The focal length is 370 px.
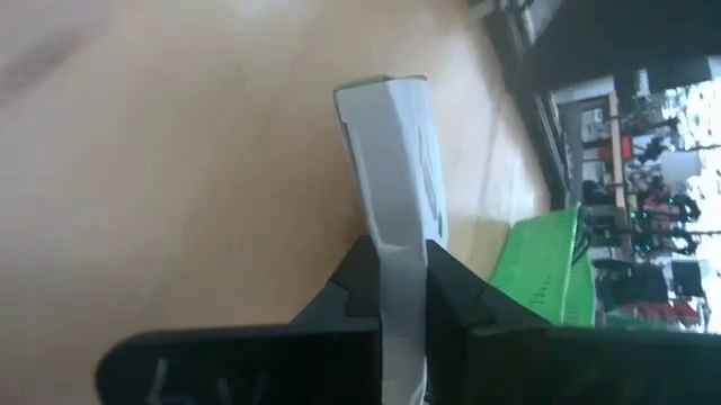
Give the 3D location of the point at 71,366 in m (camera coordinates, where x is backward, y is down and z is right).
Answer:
(-0.081, 0.037, -0.065)

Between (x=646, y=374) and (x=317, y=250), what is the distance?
4.65 inches

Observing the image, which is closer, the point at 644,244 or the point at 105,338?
the point at 105,338

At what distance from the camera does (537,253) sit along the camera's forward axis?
0.29 metres

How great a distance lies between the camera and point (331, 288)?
7.3 cm

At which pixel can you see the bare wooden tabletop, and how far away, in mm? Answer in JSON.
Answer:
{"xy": [170, 169], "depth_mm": 101}

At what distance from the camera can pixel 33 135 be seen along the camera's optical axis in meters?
0.08

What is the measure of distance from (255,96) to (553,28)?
116 millimetres

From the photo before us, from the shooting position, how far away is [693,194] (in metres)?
2.66

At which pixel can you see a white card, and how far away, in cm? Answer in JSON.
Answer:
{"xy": [393, 159], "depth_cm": 7.8}

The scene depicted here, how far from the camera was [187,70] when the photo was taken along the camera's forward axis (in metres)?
0.11

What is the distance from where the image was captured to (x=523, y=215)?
1.296 ft

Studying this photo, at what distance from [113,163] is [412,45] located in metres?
0.18

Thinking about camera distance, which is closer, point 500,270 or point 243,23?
point 243,23

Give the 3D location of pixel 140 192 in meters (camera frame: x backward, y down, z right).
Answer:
(-0.095, -0.002, -0.057)

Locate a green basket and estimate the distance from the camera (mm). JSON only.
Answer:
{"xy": [549, 268], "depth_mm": 268}

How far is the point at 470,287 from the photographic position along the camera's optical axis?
0.248 feet

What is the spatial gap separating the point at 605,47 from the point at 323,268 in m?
0.13

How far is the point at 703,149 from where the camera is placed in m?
2.62
